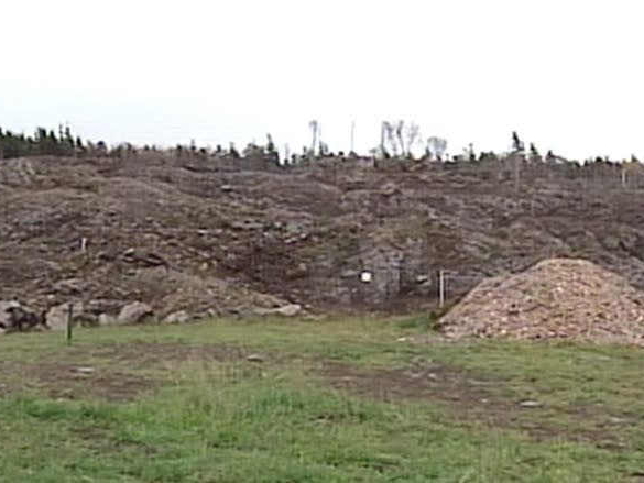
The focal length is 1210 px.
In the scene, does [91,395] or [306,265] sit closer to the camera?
[91,395]

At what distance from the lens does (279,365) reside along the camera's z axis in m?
15.4

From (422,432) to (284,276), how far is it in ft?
72.8

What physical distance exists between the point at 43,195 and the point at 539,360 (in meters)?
23.0

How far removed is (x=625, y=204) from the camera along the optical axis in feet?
134

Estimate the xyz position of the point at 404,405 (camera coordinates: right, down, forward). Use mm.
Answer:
(777, 1543, 11367)

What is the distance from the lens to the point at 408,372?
15.0 m

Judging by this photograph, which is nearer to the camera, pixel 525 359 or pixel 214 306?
pixel 525 359

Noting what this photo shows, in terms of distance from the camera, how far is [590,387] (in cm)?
1356

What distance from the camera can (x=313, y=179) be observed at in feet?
141

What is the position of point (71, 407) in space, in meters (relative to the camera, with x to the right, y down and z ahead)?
(-2.16, 1.43, 10.39)

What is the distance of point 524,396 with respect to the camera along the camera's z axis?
12.6m

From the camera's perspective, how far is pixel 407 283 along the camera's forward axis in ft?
102

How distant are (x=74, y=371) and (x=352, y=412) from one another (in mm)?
5355

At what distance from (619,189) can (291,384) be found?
3317 centimetres

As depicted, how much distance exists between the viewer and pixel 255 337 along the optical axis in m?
20.2

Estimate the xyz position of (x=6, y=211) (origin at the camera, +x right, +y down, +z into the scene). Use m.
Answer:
(-9.08, -0.85, 34.63)

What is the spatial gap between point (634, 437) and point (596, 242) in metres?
26.9

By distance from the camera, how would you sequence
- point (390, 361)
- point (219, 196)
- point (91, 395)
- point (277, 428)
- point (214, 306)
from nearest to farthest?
point (277, 428) < point (91, 395) < point (390, 361) < point (214, 306) < point (219, 196)

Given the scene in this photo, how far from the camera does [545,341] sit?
1968cm

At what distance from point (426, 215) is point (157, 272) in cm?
1055

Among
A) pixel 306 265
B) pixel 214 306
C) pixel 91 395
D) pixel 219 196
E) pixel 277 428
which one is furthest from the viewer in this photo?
pixel 219 196
